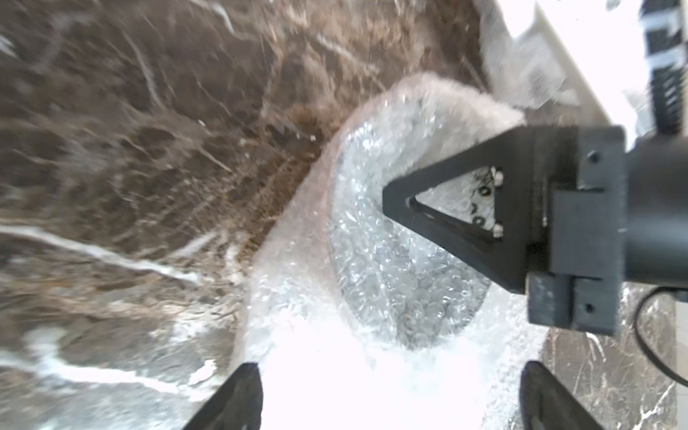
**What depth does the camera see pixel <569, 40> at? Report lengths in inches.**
It's roughly 4.7 in from the lens.

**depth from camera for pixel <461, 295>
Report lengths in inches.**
Pixel <461, 295> sits about 7.5 in away.

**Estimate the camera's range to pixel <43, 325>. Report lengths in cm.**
Estimated at 15.3 cm.

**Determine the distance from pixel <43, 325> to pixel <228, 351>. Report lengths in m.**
0.070 m

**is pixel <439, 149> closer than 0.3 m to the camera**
Yes

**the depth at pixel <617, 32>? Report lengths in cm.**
Pixel <617, 32> sits about 12.1 cm away.

